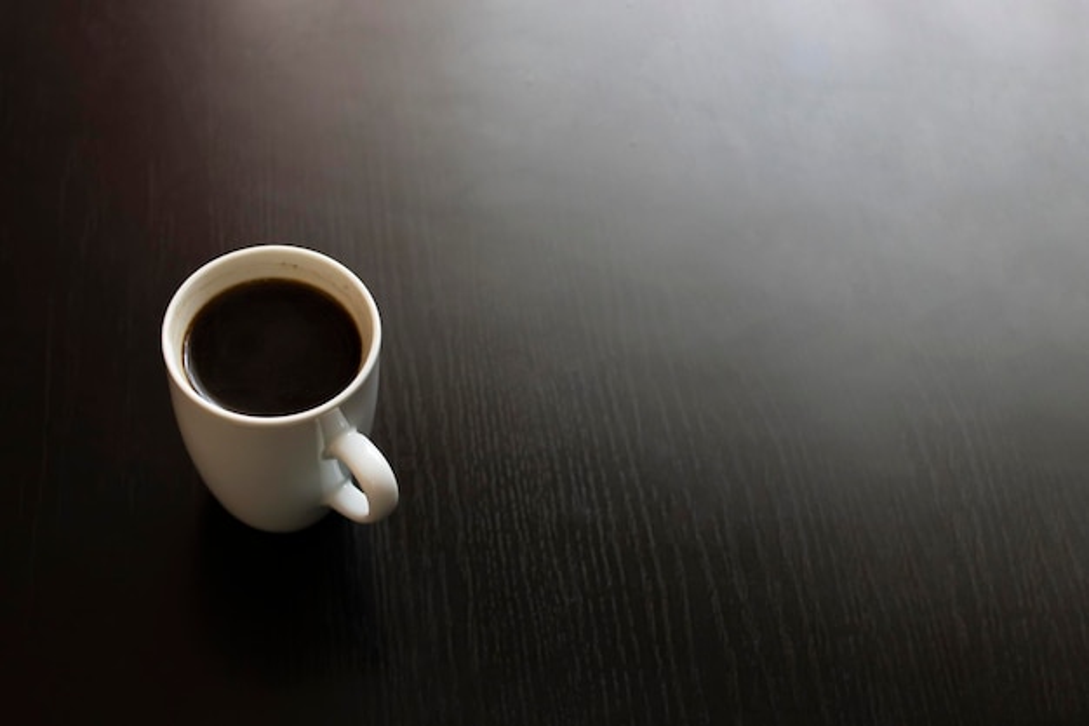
<question>Can I get the width of the white coffee cup at 294,441? Reply in plain English.</question>
<answer>7.9 cm, roughly.</answer>
<question>Grasp planning: width of the coffee cup handle at 362,472? Reply in plain English.</question>
<answer>Best guess: 2.8 cm.</answer>
<question>Camera distance of the white coffee cup at 294,441? Reply in plain English.</question>
<answer>That's 66.7 cm.</answer>
<question>Report the depth value at the black coffee at 272,349. Reply in plain English.</question>
<answer>70.3 cm, roughly.</answer>
<question>I need the length of the white coffee cup at 294,441. Reply in plain English.</question>
<answer>I'd put the white coffee cup at 294,441 at 11.1 cm.</answer>
<question>Would a ruler show the black coffee at 272,349 as wider than 10 cm? (Y/N)</question>
<answer>N</answer>
<question>Would the cup rim at 280,255 go between two walls 20 cm apart? (Y/N)</question>
<answer>Y</answer>
